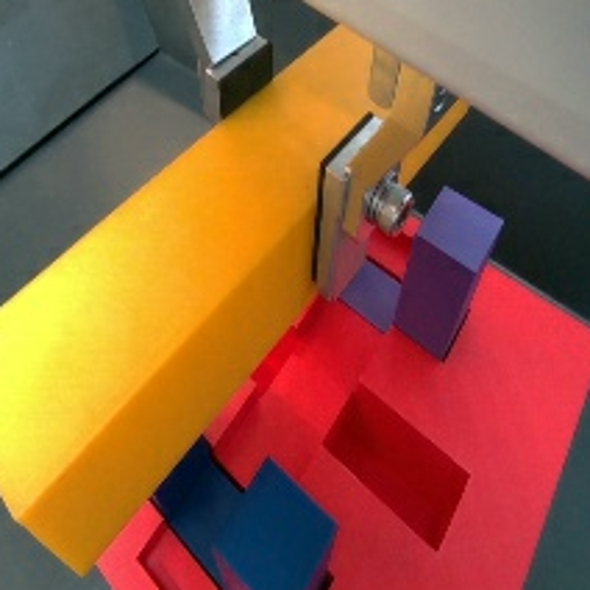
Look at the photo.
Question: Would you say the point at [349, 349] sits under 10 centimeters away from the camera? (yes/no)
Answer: No

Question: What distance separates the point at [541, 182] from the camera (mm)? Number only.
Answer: 299

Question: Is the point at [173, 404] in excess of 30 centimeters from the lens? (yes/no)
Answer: No

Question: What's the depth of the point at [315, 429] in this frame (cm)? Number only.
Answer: 22.8

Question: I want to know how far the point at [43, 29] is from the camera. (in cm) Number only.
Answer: 40.9

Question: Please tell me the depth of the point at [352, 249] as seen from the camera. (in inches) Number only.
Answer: 5.6

